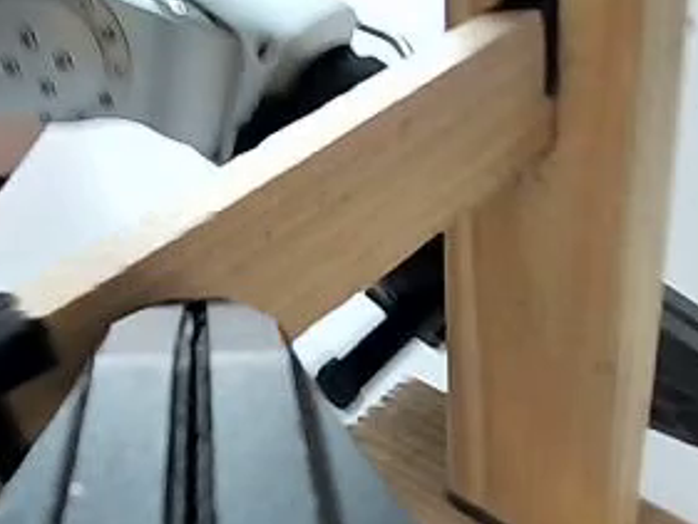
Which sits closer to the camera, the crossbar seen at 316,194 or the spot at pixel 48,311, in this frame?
spot at pixel 48,311
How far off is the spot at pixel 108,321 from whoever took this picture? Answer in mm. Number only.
98
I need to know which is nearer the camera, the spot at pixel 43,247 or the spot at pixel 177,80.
spot at pixel 177,80
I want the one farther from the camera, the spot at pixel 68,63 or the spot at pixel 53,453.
spot at pixel 68,63
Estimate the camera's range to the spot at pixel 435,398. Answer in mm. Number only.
238
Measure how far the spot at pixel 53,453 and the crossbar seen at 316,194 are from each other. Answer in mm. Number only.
63
